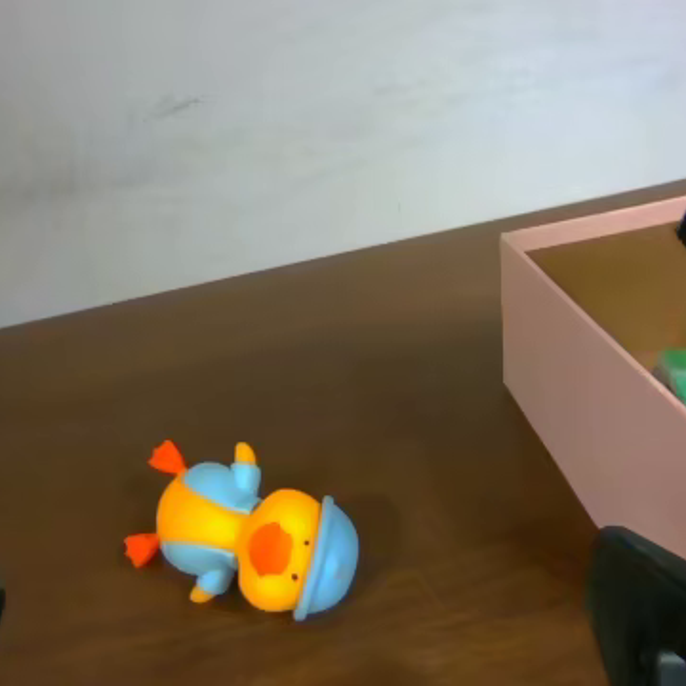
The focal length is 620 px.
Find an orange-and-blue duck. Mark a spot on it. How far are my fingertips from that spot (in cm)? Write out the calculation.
Where the fingertips would meet: at (292, 563), depth ≈ 9.5 cm
Orange-and-blue duck: at (277, 542), depth ≈ 27.0 cm
Ahead = object depth - fingertip depth = 27.0 - 9.5 = 17.5 cm
Right of the fingertips ≈ -0.8 cm
Down from the fingertips ≈ 5.2 cm
Distance = sqrt(ahead^2 + right^2 + down^2) = sqrt(17.5^2 + (-0.8)^2 + 5.2^2) = 18.3 cm
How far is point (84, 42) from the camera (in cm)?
51.5
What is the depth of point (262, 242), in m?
0.616
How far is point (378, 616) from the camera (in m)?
0.271
